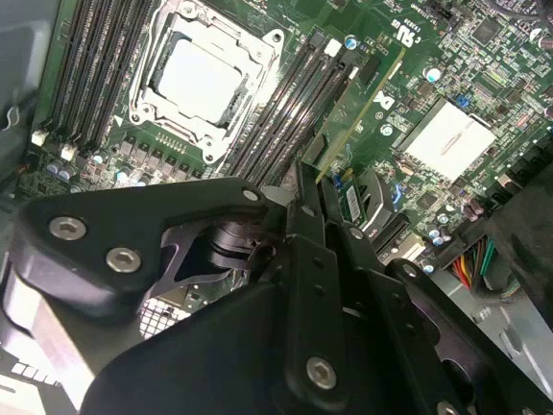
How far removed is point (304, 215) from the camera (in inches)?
5.01

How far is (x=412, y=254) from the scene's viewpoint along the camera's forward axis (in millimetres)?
295

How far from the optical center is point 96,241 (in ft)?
0.24

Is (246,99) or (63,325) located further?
(246,99)

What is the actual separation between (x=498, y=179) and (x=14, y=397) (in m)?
0.34

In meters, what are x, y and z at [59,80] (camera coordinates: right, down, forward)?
(-0.140, -0.082, 0.244)

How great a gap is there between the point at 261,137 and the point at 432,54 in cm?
11.9

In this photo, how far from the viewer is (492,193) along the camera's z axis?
27.6 cm

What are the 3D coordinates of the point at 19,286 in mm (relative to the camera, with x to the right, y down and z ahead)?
(-47, 15, 70)

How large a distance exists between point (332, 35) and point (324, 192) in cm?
12.4

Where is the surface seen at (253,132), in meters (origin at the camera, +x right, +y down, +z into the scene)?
(-0.015, -0.051, 0.260)

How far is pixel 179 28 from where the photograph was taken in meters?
0.22

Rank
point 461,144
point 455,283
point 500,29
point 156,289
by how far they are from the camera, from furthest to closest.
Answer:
point 455,283 → point 461,144 → point 500,29 → point 156,289

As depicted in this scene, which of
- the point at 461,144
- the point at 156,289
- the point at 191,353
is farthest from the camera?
the point at 461,144

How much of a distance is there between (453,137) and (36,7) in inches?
10.21

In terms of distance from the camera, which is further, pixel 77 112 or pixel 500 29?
pixel 77 112

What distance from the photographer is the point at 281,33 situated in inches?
8.82

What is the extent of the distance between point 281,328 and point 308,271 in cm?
1.9

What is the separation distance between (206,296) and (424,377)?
0.26 m

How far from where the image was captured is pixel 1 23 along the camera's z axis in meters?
0.19

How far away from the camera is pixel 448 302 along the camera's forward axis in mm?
111

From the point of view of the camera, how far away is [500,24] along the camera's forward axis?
216 mm
